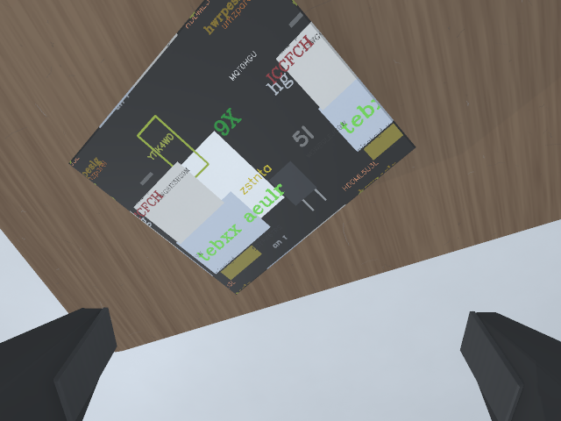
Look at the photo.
Query: Need depth of the box at pixel [242, 138] from the camera. Use centimeters. Number only.
Result: 15.2
Query: If I'm looking through this camera, how far away is the surface at [46, 297] (centimeters)? Number only.
Result: 27.2
Query: Judging from the image, how far is the box at pixel [242, 138] from the surface at [46, 297] (centimeters)? Number only.
Result: 21.2
Query: In the actual world, the surface at [210, 184] is how far from the surface at [3, 103] (centimeters)? Number only.
Result: 14.1
